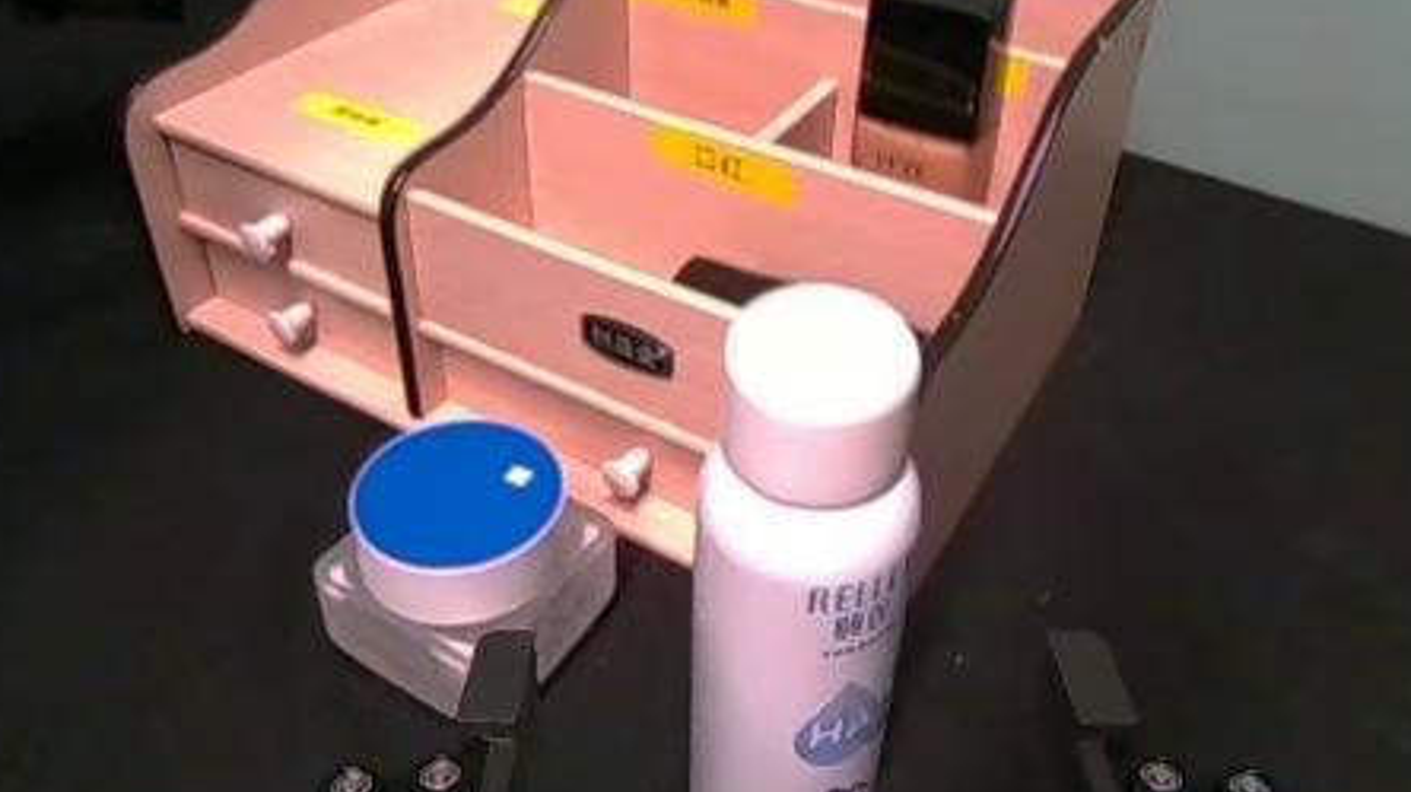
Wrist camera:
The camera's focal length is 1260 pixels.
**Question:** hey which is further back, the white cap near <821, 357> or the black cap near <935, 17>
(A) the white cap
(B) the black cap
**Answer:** B

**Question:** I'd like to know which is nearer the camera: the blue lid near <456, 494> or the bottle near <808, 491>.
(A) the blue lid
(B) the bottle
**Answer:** B

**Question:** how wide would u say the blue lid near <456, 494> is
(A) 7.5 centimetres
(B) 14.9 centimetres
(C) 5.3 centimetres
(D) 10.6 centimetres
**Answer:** C

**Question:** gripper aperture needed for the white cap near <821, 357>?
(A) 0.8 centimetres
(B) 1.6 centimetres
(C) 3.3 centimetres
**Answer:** C

